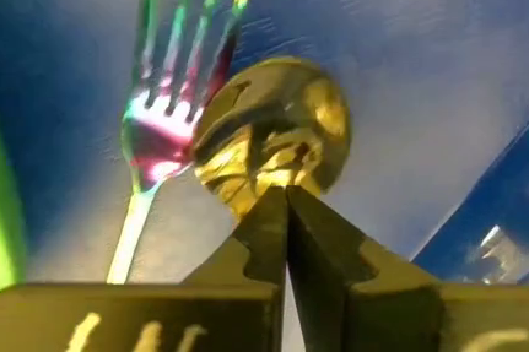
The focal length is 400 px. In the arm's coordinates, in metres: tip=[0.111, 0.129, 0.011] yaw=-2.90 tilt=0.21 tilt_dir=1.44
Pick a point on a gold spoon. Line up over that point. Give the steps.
Gold spoon: pixel (273, 137)
Spot straight below the gripper: (282, 169)
Error right in the image ≈ -0.004 m
Error up in the image ≈ 0.016 m
Image right, in the arm's axes = (cos(yaw), sin(yaw)) = (cos(-2.90), sin(-2.90)) = (-0.971, -0.239)
Image up, in the arm's axes = (-sin(yaw), cos(yaw)) = (0.239, -0.971)
Move = error right × image right + error up × image up = -0.004 × (-0.971, -0.239) + 0.016 × (0.239, -0.971) = (0.008, -0.015) m
Goal = tip + move = (0.111, 0.129) + (0.008, -0.015) = (0.119, 0.114) m
Length of the move = √(0.008² + (-0.015)²) = 0.017 m
Lined up before moving (within 0.02 m)? 0.017 < 0.02, so yes
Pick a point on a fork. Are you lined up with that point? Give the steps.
Fork: pixel (171, 95)
Spot straight below the gripper: (282, 169)
Error right in the image ≈ -0.032 m
Error up in the image ≈ 0.024 m
Image right, in the arm's axes = (cos(yaw), sin(yaw)) = (cos(-2.90), sin(-2.90)) = (-0.971, -0.239)
Image up, in the arm's axes = (-sin(yaw), cos(yaw)) = (0.239, -0.971)
Move = error right × image right + error up × image up = -0.032 × (-0.971, -0.239) + 0.024 × (0.239, -0.971) = (0.037, -0.016) m
Goal = tip + move = (0.111, 0.129) + (0.037, -0.016) = (0.148, 0.113) m
Length of the move = √(0.037² + (-0.016)²) = 0.040 m
Lined up (within 0.02 m)? 0.040 ≥ 0.02, so no
